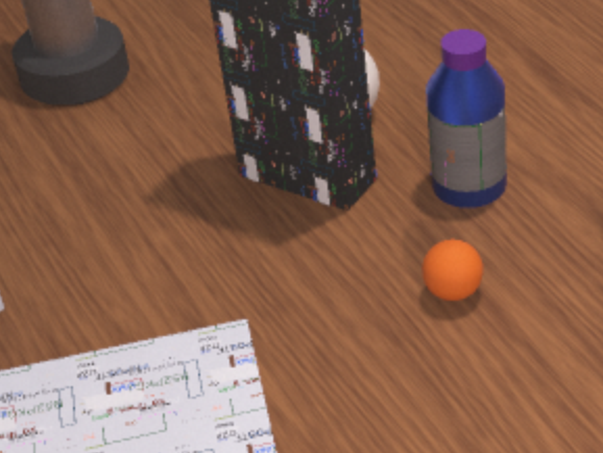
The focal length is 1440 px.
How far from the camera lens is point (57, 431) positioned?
2.945ft

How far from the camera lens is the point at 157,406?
35.56 inches

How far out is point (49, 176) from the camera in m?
1.089

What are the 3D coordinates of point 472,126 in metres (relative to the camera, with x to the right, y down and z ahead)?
(0.114, -0.067, 0.965)

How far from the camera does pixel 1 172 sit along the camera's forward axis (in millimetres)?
1098

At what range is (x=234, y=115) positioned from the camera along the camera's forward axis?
3.368 ft

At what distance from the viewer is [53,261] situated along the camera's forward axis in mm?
1016

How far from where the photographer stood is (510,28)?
117.9cm

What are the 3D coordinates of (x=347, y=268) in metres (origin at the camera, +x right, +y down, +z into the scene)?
(0.031, 0.028, 0.978)

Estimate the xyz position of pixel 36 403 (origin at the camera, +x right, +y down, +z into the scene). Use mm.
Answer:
(-158, 107, 917)

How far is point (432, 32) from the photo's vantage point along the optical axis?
1185 mm

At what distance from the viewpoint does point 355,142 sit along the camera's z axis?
100.1 centimetres
